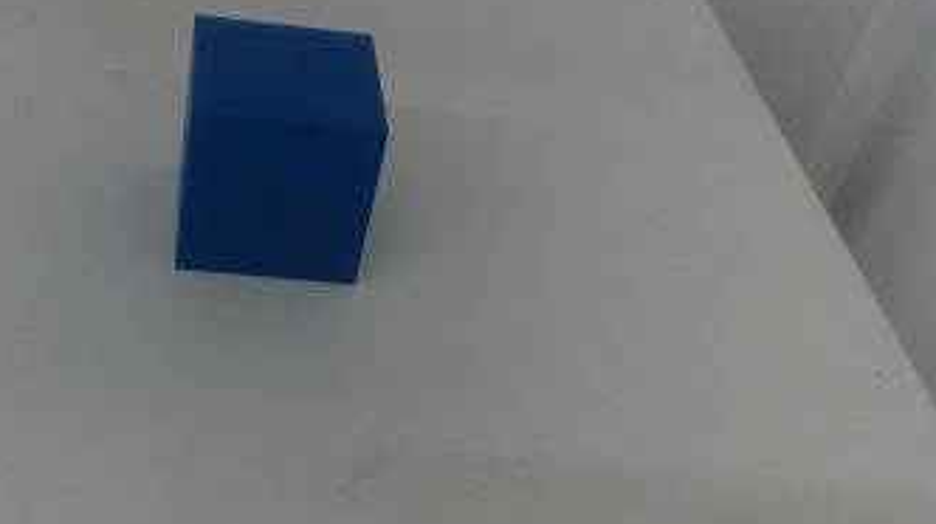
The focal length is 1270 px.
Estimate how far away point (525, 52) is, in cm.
47.9
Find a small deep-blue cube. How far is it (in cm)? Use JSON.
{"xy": [280, 150], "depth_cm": 33.2}
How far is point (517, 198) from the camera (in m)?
0.40
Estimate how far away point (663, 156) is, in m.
0.44
